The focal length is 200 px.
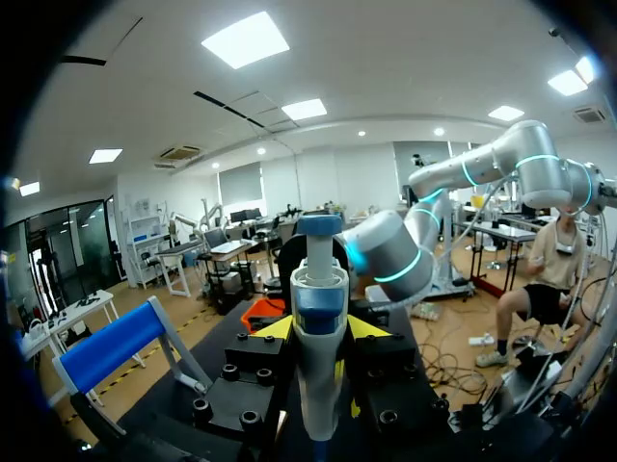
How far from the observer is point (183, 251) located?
8.633 ft

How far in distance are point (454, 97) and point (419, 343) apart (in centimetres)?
330.8

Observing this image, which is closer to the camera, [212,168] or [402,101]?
[402,101]

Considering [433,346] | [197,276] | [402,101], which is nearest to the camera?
[433,346]

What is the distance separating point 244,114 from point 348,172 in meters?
3.199

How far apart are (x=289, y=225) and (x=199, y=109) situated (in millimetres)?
2754

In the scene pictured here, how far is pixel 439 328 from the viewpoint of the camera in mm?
1447

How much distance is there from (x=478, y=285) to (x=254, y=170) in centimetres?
584.3

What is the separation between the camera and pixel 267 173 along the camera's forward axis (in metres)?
5.468

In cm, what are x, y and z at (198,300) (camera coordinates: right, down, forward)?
(-176.3, 88.6, 254.0)

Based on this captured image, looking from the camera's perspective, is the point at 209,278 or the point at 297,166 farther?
the point at 297,166

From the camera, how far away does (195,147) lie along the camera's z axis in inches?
128.09

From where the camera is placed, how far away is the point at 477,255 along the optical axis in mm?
2774

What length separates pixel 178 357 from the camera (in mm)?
1327

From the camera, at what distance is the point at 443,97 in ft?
6.874

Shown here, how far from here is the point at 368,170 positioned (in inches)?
195.55

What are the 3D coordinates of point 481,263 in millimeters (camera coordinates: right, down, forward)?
(2647, 370, 2537)

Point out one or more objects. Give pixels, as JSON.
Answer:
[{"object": "pipette", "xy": [318, 337]}]
